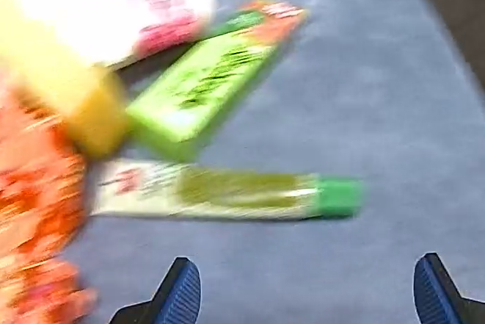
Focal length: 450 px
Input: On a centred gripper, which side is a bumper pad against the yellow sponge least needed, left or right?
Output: Right.
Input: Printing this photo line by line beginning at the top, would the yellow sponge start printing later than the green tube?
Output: No.
